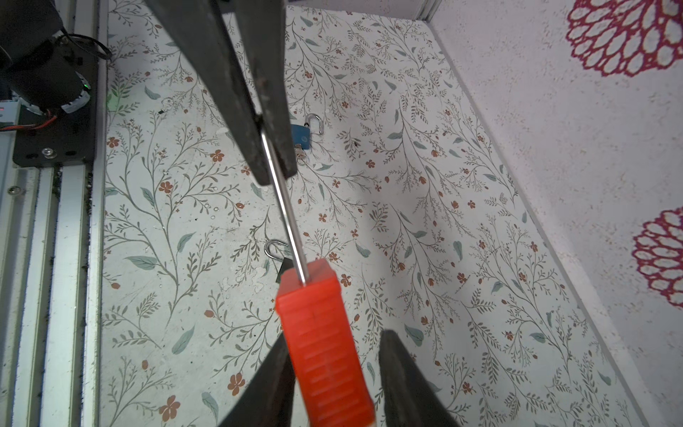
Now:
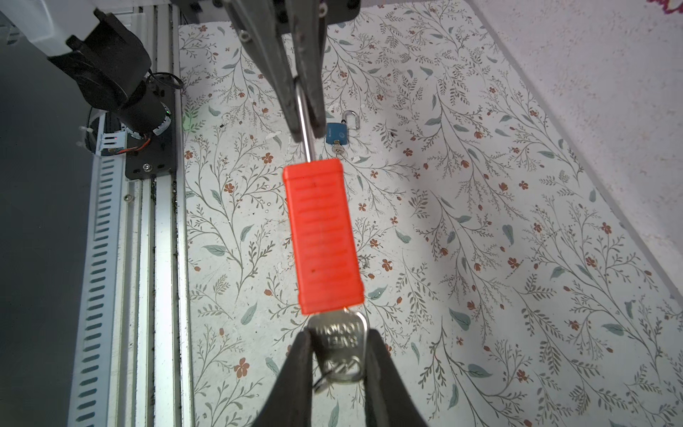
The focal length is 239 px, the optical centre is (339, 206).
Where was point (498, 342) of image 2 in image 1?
[447, 356]
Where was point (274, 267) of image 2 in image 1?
[218, 283]
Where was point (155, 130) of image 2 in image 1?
[65, 106]
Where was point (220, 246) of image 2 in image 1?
[150, 257]
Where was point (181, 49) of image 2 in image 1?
[111, 12]
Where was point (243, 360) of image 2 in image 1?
[173, 398]
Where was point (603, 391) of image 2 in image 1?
[530, 395]
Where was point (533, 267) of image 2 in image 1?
[477, 282]
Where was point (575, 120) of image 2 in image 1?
[512, 149]
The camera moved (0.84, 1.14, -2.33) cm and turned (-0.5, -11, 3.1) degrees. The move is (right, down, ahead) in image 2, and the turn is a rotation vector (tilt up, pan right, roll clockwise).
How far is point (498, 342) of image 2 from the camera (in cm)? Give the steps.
In image 1: (447, 356)
Lens distortion: small, but non-square pixels can throw off triangulation
Depth by eye ~ 33.0 cm
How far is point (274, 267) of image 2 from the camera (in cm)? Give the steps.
In image 1: (218, 283)
Lens distortion: small
Without the rotation = (218, 283) rotated by (0.5, 11, -3.1) degrees = (275, 280)
Disparity in y = 280 - 267 = 13 px
Pixels from centre = 280 - 206 = 74 px
Depth = (focal length * move down - pixels from centre * move ahead) / disparity = (239 * 1.14 - 74 * (-2.33)) / 13 = (272.46 - (-172.42)) / 13 = 444.88 / 13 = 34.2 cm
